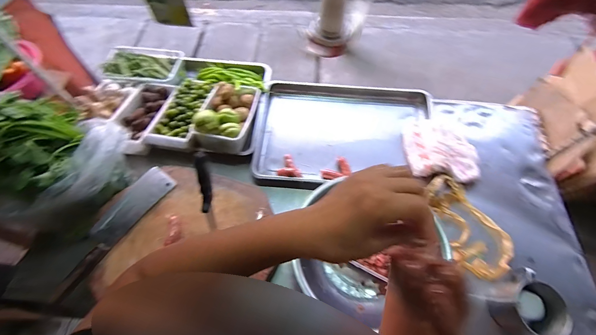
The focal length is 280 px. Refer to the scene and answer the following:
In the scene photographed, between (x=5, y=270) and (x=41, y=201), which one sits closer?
(x=41, y=201)

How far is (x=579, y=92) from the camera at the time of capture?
4.563 feet

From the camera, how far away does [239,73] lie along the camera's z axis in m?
1.005

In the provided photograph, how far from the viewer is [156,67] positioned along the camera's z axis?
983 mm

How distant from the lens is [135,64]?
0.964 meters

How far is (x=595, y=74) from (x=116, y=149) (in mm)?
1995

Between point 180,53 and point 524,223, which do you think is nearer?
point 524,223

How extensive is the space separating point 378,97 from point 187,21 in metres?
0.668

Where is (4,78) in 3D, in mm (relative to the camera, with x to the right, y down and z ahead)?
(-786, -240, 748)

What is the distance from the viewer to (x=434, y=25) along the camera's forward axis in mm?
2184

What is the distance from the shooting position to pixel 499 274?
723 millimetres

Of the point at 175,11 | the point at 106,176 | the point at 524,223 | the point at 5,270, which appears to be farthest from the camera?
the point at 5,270

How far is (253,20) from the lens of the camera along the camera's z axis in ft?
7.672

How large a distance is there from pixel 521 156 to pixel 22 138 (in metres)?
1.373

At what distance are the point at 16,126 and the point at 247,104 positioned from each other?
1.824 ft

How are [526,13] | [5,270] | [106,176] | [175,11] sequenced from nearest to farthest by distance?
[526,13] → [175,11] → [106,176] → [5,270]

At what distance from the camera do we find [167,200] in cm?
75.5

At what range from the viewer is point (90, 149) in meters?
0.647

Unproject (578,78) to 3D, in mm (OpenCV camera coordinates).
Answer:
(1398, -446, 1388)

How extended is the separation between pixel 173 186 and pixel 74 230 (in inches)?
10.64

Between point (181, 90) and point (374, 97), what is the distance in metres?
0.661

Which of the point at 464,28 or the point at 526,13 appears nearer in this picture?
the point at 526,13

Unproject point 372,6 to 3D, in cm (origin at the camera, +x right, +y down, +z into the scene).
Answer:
(65.2, -141.0, 244.6)
